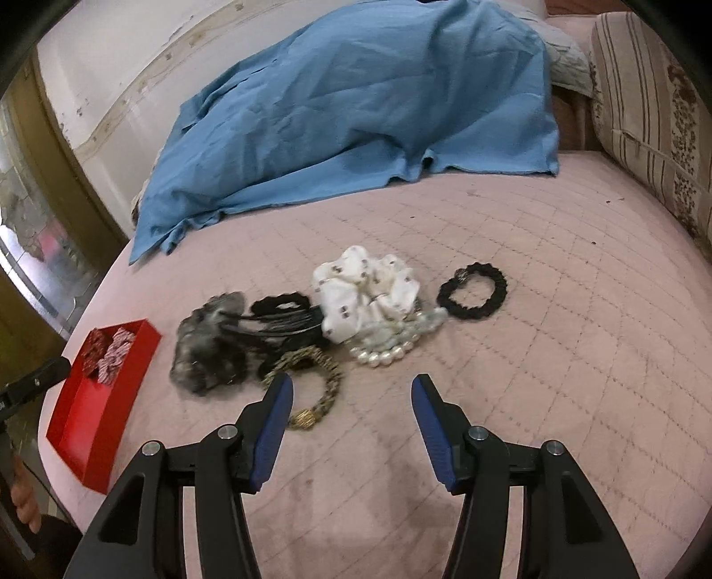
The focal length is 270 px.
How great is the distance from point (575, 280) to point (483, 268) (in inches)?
3.56

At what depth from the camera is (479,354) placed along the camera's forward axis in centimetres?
17.7

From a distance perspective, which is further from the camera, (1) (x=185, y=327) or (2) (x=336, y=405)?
(1) (x=185, y=327)

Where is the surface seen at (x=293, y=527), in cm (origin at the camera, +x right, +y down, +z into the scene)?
(-3.7, 14.0, 13.0)

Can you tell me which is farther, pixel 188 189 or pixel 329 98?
pixel 188 189

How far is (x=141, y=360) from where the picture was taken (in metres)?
0.264

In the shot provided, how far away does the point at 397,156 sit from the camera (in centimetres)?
40.1

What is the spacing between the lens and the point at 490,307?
193mm

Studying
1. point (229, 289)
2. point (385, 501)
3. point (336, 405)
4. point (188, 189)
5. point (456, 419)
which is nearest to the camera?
point (456, 419)

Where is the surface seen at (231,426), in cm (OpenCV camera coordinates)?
(-3.8, 3.8, 7.5)

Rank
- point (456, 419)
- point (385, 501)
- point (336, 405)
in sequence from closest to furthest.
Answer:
1. point (456, 419)
2. point (385, 501)
3. point (336, 405)

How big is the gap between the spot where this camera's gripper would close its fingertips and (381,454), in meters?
0.063

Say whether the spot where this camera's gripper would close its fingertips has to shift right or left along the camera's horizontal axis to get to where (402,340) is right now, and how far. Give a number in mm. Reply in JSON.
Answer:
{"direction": "right", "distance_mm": 36}

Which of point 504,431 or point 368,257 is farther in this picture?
point 368,257

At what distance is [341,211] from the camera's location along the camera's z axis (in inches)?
14.14

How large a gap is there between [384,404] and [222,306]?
5.86 inches

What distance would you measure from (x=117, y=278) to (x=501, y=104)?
961 mm

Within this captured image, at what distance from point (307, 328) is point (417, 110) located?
0.377 metres

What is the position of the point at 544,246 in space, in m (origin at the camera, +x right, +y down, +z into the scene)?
(0.189, -0.060, 0.214)

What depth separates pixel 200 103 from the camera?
56.2cm

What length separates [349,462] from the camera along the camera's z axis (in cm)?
15.6

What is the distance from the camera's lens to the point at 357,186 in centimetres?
39.3

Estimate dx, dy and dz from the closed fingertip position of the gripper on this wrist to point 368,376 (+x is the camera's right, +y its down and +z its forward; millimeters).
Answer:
(11, 13, 65)

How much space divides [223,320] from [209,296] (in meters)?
0.159

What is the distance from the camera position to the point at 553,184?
27.3cm

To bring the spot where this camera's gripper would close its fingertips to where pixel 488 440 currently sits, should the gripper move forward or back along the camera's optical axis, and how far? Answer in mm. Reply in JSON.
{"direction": "back", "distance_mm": 60}

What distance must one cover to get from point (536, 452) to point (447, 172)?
15.67 inches
